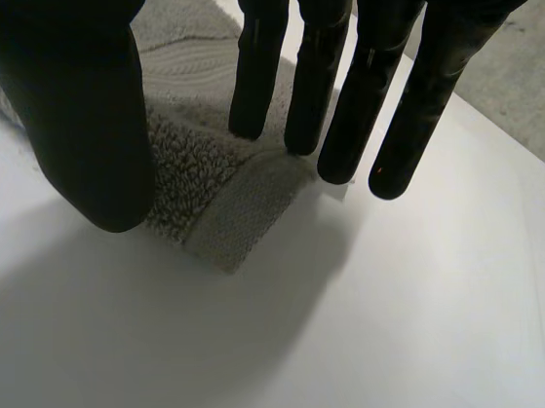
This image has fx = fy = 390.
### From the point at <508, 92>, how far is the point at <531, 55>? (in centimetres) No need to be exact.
5 centimetres

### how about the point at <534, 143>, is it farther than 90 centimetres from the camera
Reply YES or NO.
NO

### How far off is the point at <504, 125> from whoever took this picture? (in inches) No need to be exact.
22 inches

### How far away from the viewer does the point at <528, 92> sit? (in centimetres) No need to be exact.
52 centimetres

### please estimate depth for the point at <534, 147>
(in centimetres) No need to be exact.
54 centimetres

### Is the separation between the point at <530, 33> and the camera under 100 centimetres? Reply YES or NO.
YES

